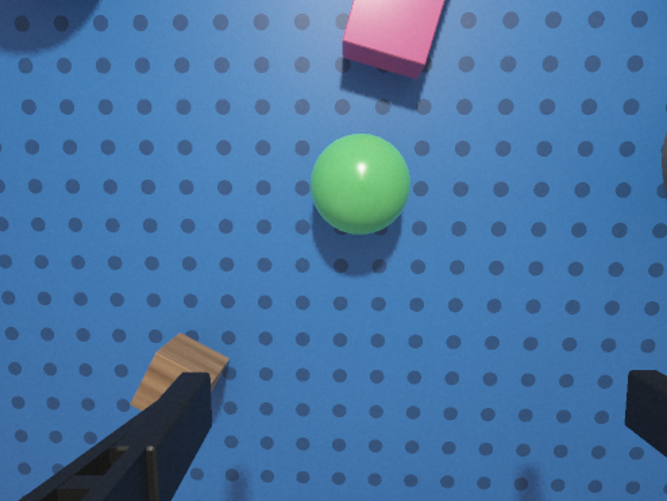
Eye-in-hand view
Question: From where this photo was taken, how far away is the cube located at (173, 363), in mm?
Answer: 178mm

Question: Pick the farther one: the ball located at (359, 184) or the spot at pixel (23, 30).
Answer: the spot at pixel (23, 30)

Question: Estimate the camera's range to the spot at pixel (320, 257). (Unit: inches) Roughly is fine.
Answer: 8in

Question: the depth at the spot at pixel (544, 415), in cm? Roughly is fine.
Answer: 20cm

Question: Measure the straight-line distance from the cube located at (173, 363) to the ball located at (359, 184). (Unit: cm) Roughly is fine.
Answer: 11cm

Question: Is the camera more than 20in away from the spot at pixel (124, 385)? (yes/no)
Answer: no

